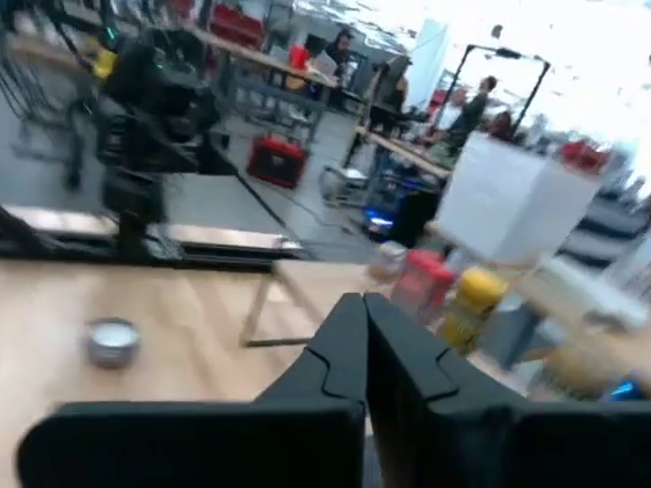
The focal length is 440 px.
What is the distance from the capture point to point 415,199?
11.502 ft

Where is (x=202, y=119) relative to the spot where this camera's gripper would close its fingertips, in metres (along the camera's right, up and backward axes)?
(-0.167, 0.177, -0.457)

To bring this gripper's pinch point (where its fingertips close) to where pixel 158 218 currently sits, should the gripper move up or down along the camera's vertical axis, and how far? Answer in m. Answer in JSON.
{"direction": "up", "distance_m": 0.059}

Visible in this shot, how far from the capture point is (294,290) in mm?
558

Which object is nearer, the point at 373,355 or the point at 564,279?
the point at 373,355

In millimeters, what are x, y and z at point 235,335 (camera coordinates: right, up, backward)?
(-135, -137, -664)

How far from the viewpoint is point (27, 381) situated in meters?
0.465

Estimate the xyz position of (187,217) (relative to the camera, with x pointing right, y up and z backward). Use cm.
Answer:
(-86.0, 16.5, -277.1)

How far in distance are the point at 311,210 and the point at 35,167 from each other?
1965 millimetres

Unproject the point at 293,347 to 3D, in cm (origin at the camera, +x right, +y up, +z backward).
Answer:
(-4.9, -16.0, -68.7)

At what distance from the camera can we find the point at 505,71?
374.1 centimetres

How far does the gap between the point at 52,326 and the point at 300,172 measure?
3444mm

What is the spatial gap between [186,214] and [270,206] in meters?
0.821

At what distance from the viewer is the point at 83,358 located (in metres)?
0.520

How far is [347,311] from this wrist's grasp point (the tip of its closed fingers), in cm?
1.7

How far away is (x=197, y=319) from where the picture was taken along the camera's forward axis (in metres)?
0.667

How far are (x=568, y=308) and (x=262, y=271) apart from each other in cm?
80.4

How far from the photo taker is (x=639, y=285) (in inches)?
101.80

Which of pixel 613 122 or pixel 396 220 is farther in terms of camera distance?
pixel 613 122

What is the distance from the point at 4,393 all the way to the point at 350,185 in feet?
13.017

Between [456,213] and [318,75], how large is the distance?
3.370 m

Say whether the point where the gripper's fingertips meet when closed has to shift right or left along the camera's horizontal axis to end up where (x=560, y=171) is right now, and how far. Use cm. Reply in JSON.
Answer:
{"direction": "right", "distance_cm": 63.6}

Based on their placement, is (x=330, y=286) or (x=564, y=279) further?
(x=564, y=279)

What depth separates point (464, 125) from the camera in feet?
12.896

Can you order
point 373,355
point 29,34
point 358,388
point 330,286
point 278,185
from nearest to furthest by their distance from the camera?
point 358,388
point 373,355
point 330,286
point 29,34
point 278,185

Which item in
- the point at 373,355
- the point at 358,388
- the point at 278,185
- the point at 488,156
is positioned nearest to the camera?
the point at 358,388

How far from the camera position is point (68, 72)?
1.879 m
